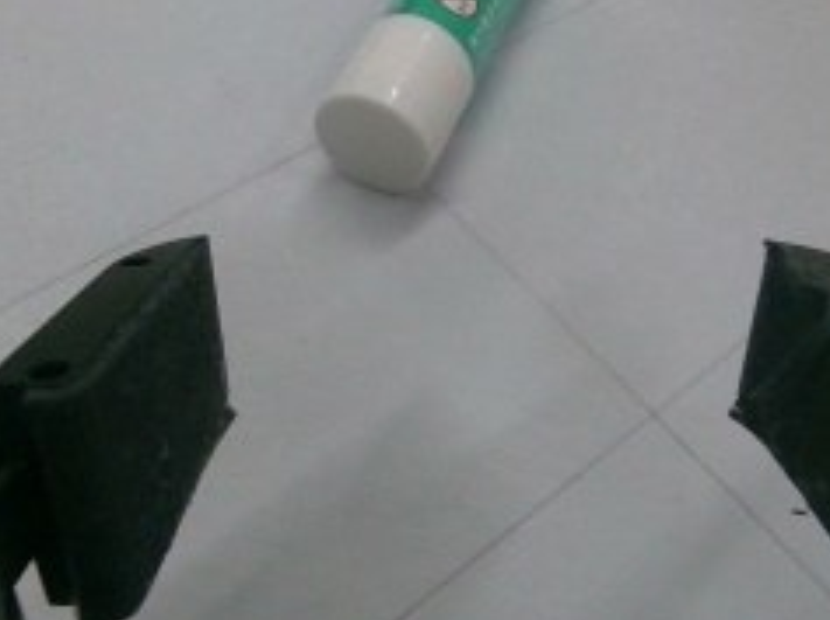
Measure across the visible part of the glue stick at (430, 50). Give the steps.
Actual size ≈ 2.3 cm
Opposite edges: (378, 22), (476, 76)
Apparent size = √((476 - 378)² + (76 - 22)²) = 112 px
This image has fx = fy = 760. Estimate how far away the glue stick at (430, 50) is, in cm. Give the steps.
Depth = focal length × actual size / apparent size = 760 × 2.3 / 112 = 15.6 cm
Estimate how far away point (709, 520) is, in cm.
13.2
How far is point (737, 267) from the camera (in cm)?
15.8
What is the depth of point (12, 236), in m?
0.15
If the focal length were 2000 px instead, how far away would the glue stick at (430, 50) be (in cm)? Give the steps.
Depth = focal length × actual size / apparent size = 2000 × 2.3 / 112 = 41.1 cm
